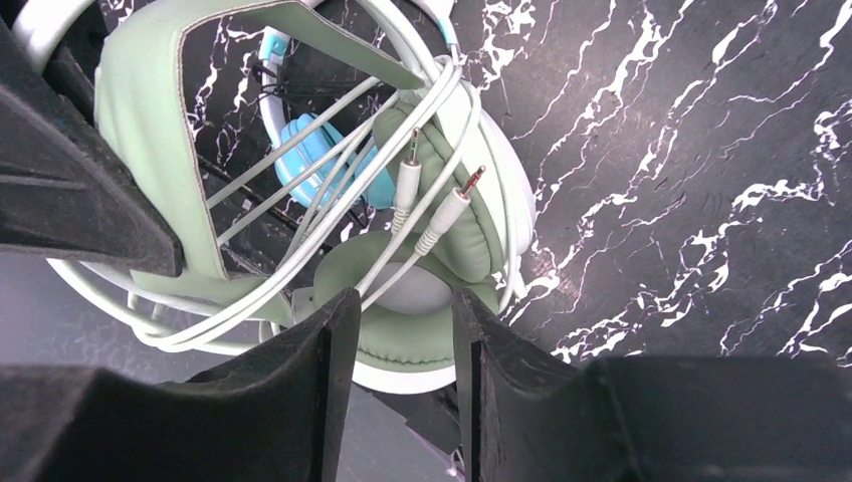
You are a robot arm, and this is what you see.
For moving the headset at pixel column 430, row 141 to the ear cup at pixel column 403, row 340, state the direction in the image: up or down.
=> Down
In the image, does the gripper appear to the left of the headset at pixel column 430, row 141? (yes/no)
=> Yes
